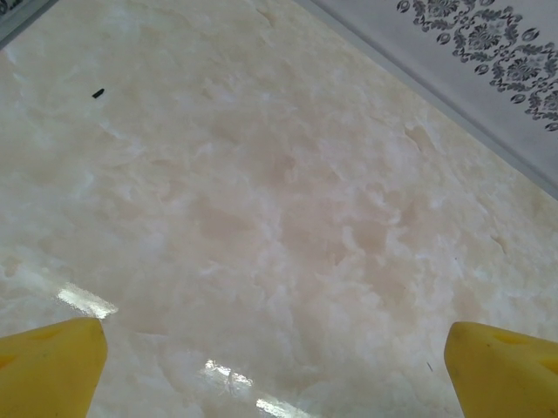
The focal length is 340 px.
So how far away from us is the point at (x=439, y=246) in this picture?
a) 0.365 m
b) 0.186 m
a)
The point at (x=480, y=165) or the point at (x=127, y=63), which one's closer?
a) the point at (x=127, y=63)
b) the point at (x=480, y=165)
a)
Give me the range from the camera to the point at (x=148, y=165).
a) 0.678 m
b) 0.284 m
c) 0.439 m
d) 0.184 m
b)
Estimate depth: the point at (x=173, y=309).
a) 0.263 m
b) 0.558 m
a)
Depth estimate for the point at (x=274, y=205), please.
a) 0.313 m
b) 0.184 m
a)
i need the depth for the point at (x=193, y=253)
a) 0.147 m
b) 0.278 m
b)
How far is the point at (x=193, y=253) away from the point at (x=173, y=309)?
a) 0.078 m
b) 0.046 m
b)
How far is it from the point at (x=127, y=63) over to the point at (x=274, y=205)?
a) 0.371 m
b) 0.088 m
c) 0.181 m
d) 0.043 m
c)
